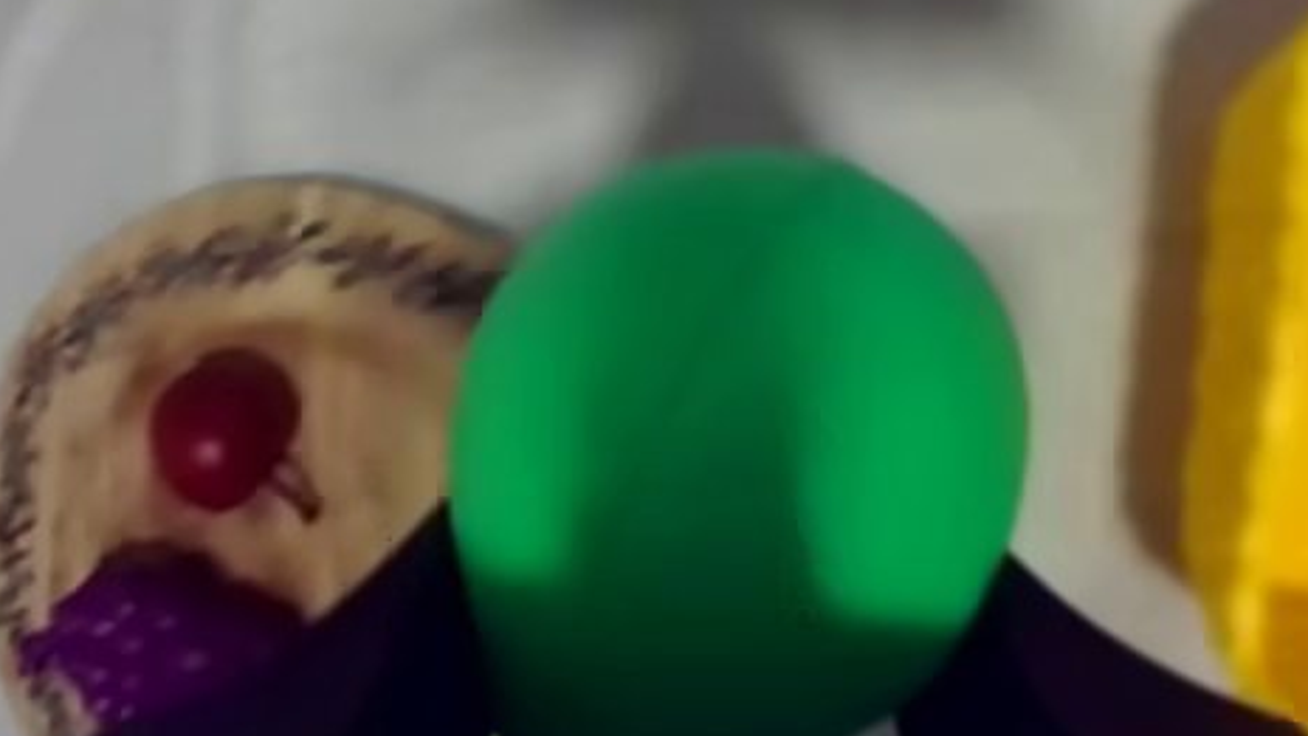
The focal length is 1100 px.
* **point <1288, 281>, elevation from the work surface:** 10.5 centimeters.
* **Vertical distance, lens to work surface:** 35.0 centimeters.
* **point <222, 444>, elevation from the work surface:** 5.4 centimeters.
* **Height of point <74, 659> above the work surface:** 4.6 centimeters.
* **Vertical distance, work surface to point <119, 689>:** 4.8 centimeters.
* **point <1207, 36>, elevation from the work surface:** 0.0 centimeters.
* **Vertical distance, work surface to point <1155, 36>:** 0.0 centimeters.
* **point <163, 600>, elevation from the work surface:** 3.8 centimeters.
